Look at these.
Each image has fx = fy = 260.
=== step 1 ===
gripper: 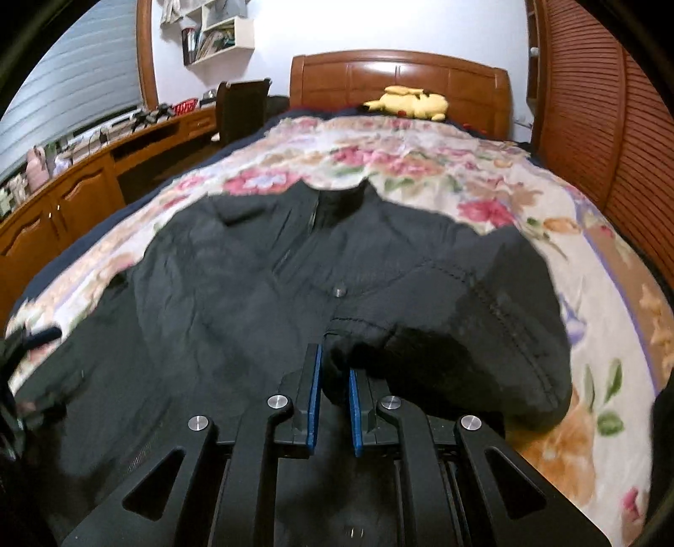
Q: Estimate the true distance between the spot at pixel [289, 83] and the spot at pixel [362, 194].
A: ~182.4cm
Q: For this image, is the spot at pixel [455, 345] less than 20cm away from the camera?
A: yes
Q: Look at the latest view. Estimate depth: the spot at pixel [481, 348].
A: The depth is 10.7cm.
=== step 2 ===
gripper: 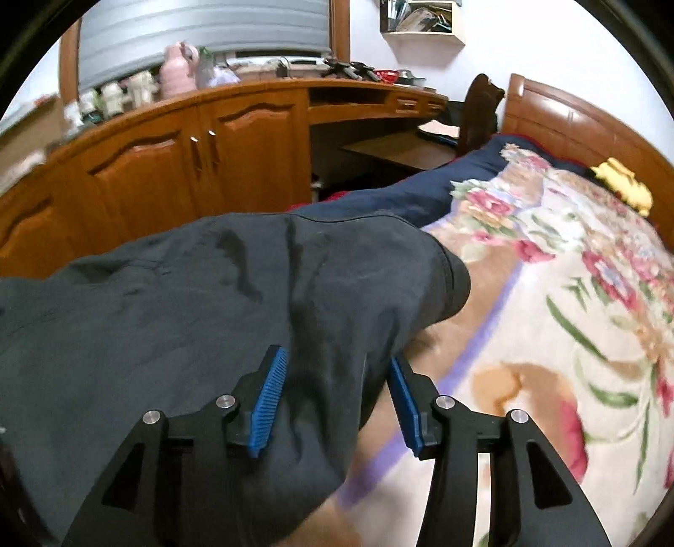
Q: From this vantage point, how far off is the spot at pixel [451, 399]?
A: The camera is 7.0cm from the spot at pixel [451, 399].
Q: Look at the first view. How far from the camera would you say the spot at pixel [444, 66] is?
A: The spot at pixel [444, 66] sits about 125.2cm away.
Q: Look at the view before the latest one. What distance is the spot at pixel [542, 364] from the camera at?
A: Close to 10.7cm.
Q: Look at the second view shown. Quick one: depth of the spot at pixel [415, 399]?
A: 7.4cm, roughly.
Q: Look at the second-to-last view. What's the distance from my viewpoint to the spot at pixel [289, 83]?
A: Approximately 160.1cm.
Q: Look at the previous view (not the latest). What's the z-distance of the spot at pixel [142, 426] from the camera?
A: I'd estimate 14.0cm.
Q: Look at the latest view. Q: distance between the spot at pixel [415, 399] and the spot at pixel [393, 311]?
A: 4.8cm or so.
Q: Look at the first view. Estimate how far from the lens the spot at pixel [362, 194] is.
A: Roughly 43.3cm from the viewpoint.
